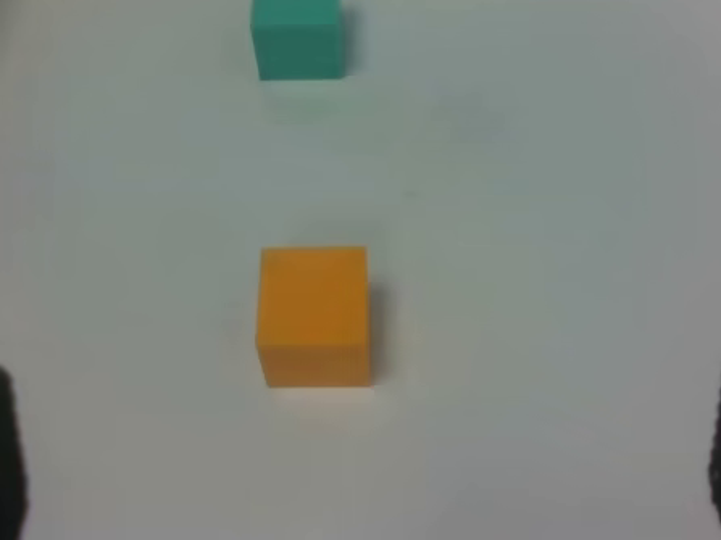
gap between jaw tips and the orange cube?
~23 cm
